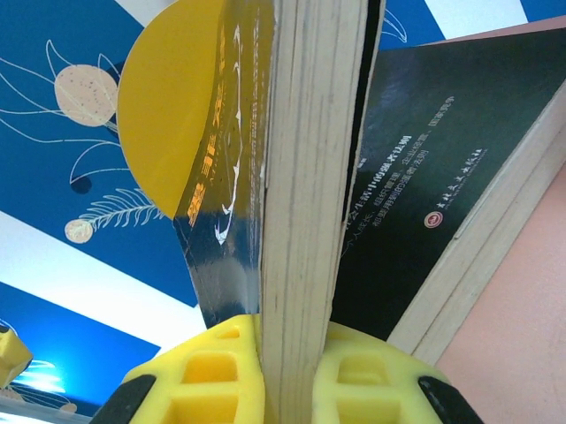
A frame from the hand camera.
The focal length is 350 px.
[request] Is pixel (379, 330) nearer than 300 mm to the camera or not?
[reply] yep
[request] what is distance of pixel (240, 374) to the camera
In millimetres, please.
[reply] 64 mm
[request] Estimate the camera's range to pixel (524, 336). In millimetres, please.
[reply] 103 mm
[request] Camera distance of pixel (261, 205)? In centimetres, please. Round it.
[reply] 5 cm
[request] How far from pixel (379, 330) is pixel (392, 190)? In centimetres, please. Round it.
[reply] 5 cm
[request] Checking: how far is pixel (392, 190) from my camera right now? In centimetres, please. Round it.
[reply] 14 cm
